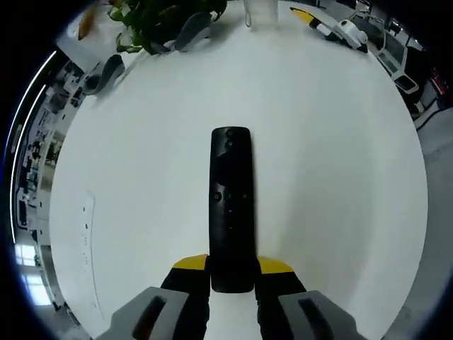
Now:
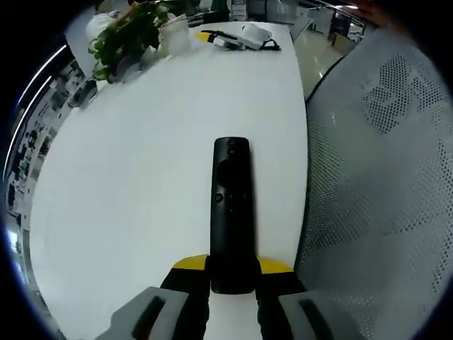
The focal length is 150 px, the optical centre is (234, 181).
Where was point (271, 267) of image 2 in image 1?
on the gripper
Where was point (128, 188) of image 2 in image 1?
[356, 234]
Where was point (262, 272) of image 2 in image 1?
on the gripper
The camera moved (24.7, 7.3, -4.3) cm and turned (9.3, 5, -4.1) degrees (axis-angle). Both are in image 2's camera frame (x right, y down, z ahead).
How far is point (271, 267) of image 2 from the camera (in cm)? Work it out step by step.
In image 1: it moves with the camera, so can't triangulate
Depth ≈ 8.2 cm
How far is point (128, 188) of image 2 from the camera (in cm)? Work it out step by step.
In image 1: (356, 234)
Lens distortion: too large to triangulate
Depth ≈ 15.3 cm
